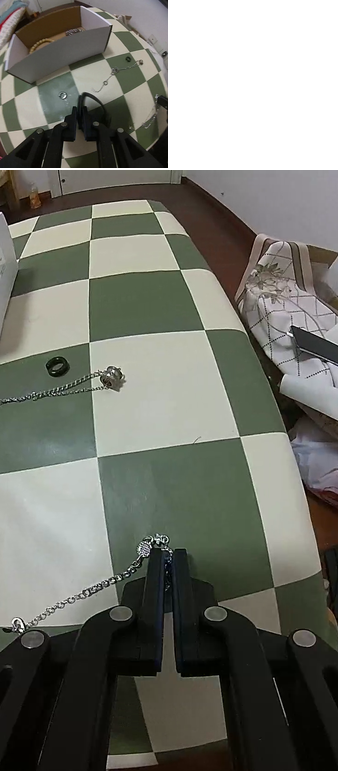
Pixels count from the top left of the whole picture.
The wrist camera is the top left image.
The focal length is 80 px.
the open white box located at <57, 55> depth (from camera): 112 mm
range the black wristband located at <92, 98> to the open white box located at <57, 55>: 90 mm
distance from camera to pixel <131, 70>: 147 mm
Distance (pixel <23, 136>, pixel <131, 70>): 281 mm
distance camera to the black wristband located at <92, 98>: 132 mm
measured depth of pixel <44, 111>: 126 mm
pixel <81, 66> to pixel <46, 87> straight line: 79 mm
